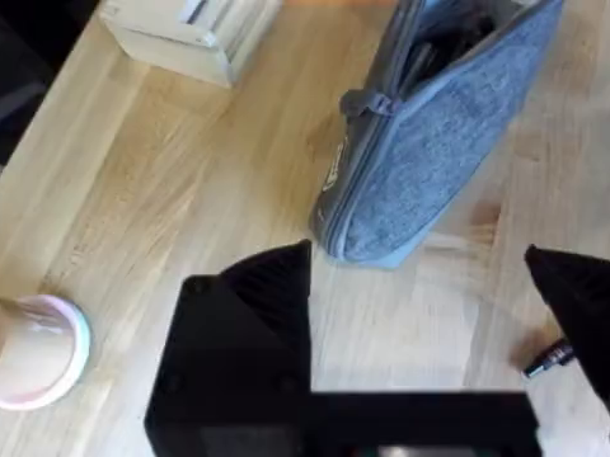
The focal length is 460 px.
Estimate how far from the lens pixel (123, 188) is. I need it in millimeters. Depth: 389 millimeters.
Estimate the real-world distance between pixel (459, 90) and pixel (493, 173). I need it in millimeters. The distance is about 89 millimeters.
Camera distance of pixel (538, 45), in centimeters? About 29.2 centimeters from the camera.
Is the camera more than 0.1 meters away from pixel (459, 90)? yes
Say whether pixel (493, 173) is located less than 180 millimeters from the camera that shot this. no
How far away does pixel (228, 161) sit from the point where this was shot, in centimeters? Around 38.2 centimeters.
